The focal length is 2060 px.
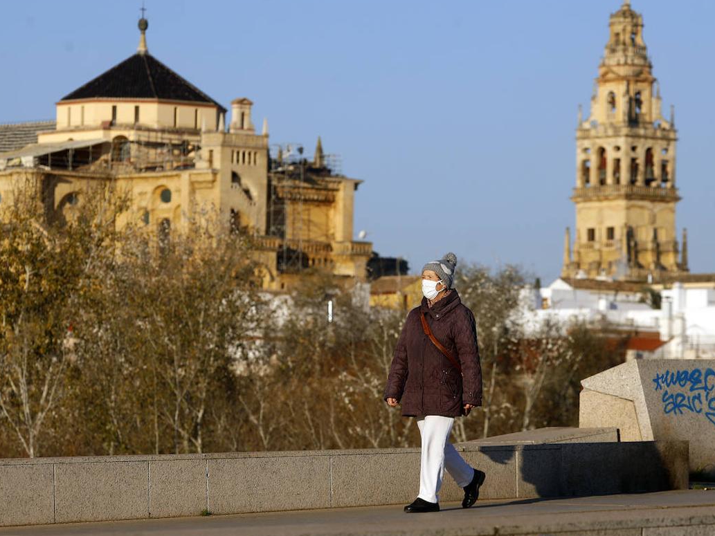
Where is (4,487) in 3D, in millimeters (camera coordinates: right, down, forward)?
(-2708, 1683, 15849)

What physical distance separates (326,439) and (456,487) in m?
51.4

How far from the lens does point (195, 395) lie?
197 ft

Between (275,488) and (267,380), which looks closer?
(275,488)

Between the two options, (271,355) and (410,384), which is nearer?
(410,384)

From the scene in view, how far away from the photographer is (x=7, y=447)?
53.4 metres

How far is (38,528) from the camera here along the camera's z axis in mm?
15517

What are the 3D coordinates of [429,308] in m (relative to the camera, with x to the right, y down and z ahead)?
(0.53, 0.30, 15.10)

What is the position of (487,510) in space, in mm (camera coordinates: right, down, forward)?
(983, 1829, 15542)

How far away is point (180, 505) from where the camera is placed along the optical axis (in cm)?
1641

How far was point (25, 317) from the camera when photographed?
192ft

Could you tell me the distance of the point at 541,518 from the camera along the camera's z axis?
1345 cm

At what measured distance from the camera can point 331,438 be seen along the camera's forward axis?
68.6 metres

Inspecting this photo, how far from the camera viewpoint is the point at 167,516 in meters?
16.4

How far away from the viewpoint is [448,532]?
12367 mm

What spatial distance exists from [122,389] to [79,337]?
11.5ft

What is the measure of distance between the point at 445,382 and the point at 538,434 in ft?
14.8

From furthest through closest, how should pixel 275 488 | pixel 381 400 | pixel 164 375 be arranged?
1. pixel 381 400
2. pixel 164 375
3. pixel 275 488

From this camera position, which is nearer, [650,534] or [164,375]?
[650,534]

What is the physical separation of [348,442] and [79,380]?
14541mm

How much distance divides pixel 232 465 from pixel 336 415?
2159 inches

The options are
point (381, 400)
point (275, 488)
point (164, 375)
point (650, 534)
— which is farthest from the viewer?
point (381, 400)

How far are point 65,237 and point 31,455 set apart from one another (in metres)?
17.3
